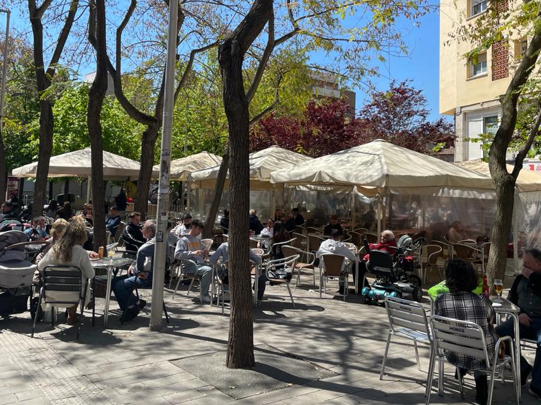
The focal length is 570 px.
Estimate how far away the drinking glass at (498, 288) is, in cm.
659.4
